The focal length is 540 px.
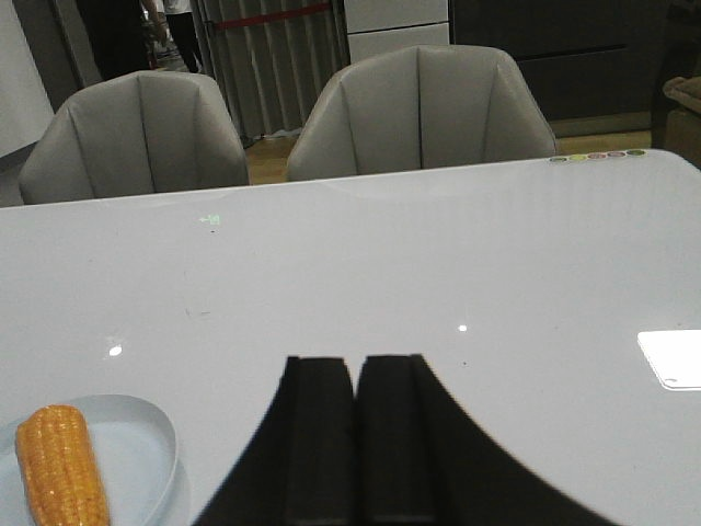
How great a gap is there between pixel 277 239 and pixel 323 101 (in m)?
0.398

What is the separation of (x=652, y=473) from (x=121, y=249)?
0.660 meters

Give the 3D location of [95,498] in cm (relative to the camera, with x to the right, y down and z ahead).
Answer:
(-15.5, 15.2, 33.5)

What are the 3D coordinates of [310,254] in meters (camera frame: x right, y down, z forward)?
(-0.045, 0.005, 0.658)

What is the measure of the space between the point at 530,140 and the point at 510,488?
89.9 centimetres

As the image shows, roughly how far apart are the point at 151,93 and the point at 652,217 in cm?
99.6

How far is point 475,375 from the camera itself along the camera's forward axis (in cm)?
43.2

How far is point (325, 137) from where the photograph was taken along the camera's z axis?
3.255 feet

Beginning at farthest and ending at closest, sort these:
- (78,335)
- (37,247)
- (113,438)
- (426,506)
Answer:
1. (37,247)
2. (78,335)
3. (113,438)
4. (426,506)

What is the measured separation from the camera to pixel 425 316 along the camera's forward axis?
51.2 cm

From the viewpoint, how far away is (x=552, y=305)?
502 mm

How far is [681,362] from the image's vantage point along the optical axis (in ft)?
1.365

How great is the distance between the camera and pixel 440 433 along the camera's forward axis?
0.270ft

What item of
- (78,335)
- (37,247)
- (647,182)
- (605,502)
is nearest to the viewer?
(605,502)

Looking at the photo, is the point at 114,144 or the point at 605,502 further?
the point at 114,144

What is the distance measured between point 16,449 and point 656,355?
0.474m

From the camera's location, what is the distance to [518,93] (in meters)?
0.916

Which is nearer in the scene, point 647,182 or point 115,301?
point 115,301

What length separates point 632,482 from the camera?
33.1cm

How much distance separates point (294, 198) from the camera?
0.836m

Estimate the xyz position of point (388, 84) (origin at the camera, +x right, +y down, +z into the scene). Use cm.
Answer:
(7.6, -30.7, 100.4)

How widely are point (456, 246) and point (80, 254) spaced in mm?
508

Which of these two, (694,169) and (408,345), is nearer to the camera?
(408,345)
